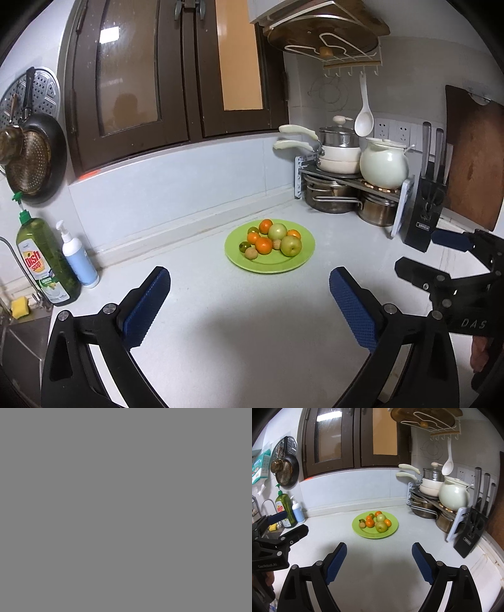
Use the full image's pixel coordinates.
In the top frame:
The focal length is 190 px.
Prompt: How far into the scene is the countertop at (252,330), counting from the camera?
[1] 0.16 m
[2] 0.27 m
[3] 0.46 m
[4] 0.77 m
Response: 2

Prompt: closest to cam between pixel (191,285) and pixel (266,191)?
[1] pixel (266,191)
[2] pixel (191,285)
Response: 2

Prompt: Which has the lower depth value, pixel (385,120) or pixel (270,278)?
[1] pixel (385,120)
[2] pixel (270,278)
Response: 2

